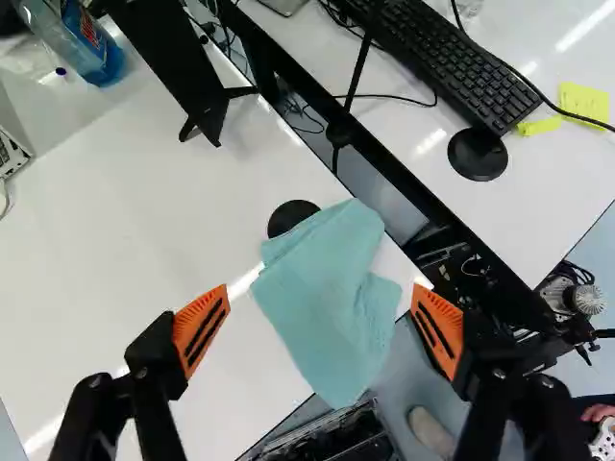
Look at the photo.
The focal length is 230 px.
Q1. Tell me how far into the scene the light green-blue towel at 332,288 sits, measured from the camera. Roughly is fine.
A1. around 287 mm

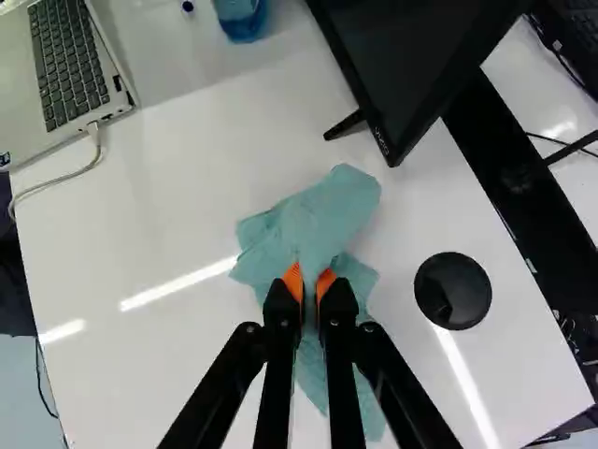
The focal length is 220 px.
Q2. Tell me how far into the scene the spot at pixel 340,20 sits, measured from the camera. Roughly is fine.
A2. around 229 mm

